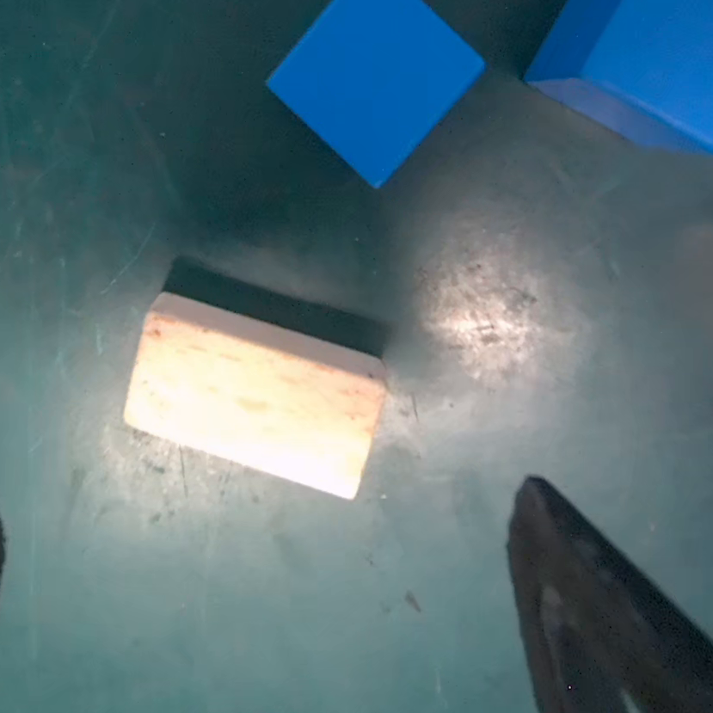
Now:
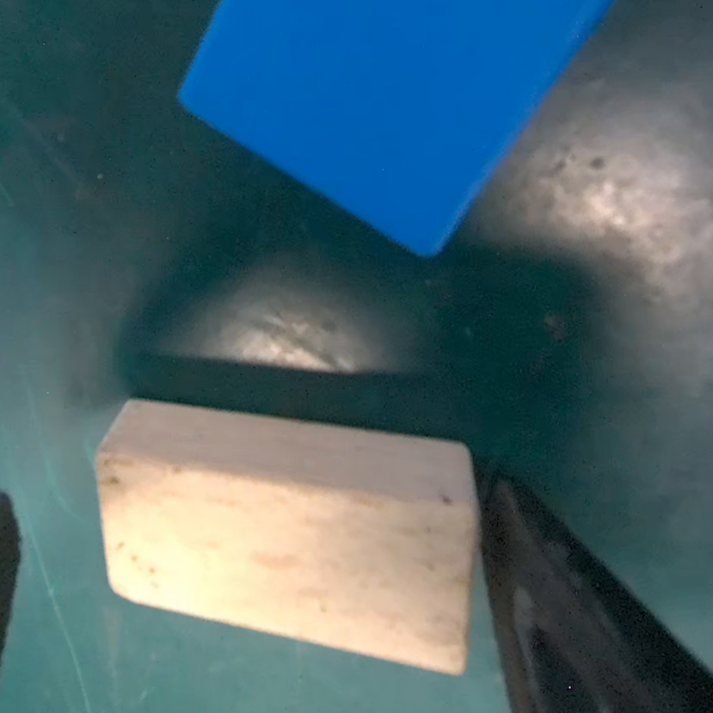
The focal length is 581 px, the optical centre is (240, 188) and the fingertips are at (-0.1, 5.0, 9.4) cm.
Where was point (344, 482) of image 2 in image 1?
[311, 355]
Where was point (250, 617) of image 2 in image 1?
[221, 446]
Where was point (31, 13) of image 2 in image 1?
[144, 21]
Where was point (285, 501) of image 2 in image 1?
[271, 362]
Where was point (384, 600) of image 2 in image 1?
[318, 440]
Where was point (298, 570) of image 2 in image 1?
[265, 413]
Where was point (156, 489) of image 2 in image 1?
[185, 343]
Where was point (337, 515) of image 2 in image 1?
[303, 376]
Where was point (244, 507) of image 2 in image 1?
[243, 363]
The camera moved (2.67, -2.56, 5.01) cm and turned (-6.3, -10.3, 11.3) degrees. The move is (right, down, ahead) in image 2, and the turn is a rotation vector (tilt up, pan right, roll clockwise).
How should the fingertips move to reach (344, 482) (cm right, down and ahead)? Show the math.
Match in image 1: (311, 355)
Lens distortion: small
With the camera's turn undone = (311, 355) rotated by (6.3, 10.3, -11.3) degrees = (443, 266)
Disparity in y = 266 - 482 = -216 px
Pixels from centre = 266 - 188 = 78 px
Depth = (focal length * move down - pixels from centre * move ahead) / disparity = (581 * (-2.56) - 78 * 5.01) / (-216) = (-1487.36 - 390.78) / (-216) = -1878.14 / (-216) = 8.7 cm
Right of the camera ~ 1.6 cm
Down from the camera ~ 4.1 cm
From the fingertips = (right, down, depth) - fingertips = (1.6, 4.1, 8.7) - (-0.1, 5.0, 9.4) = (1.7, -0.9, -0.7) cm
Between the fingers? maybe
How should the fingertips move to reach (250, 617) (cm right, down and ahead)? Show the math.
Match in image 1: (221, 446)
Lens distortion: small
With the camera's turn undone = (221, 446) rotated by (6.3, 10.3, -11.3) degrees = (368, 365)
Disparity in y = 365 - 617 = -252 px
Pixels from centre = 365 - 188 = 177 px
Depth = (focal length * move down - pixels from centre * move ahead) / disparity = (581 * (-2.56) - 177 * 5.01) / (-252) = (-1487.36 - 886.77) / (-252) = -2374.13 / (-252) = 9.4 cm
Right of the camera ~ 0.2 cm
Down from the camera ~ 6.6 cm
From the fingertips = (right, down, depth) - fingertips = (0.2, 6.6, 9.4) - (-0.1, 5.0, 9.4) = (0.3, 1.6, 0.0) cm
Between the fingers? maybe
